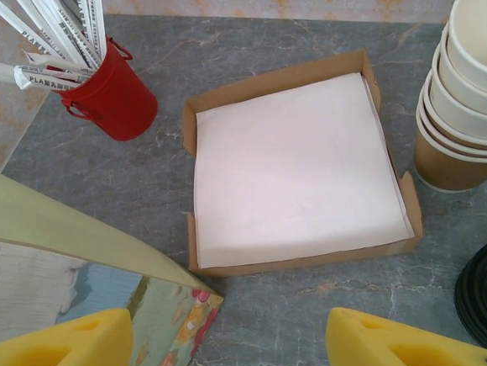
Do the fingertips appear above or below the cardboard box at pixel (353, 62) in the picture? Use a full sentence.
The fingertips appear below the cardboard box at pixel (353, 62) in the picture.

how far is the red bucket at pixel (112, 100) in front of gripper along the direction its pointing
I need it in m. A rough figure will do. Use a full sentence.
The forward offset of the red bucket at pixel (112, 100) from the gripper's fingertips along the approach axis is 0.36 meters.

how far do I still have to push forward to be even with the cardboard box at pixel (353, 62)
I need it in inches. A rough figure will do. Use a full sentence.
The forward distance from the fingertips along the approach axis to the cardboard box at pixel (353, 62) is 12 inches.

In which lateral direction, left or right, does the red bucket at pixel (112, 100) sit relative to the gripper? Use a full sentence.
In the photo, the red bucket at pixel (112, 100) is found to the left of the gripper.

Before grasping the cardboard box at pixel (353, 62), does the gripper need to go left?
No.

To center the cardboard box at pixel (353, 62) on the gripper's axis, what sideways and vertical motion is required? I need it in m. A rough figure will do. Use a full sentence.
The sideways and vertical offset from the gripper's axis to the cardboard box at pixel (353, 62) is 0.14 meters right and 0.05 meters up.

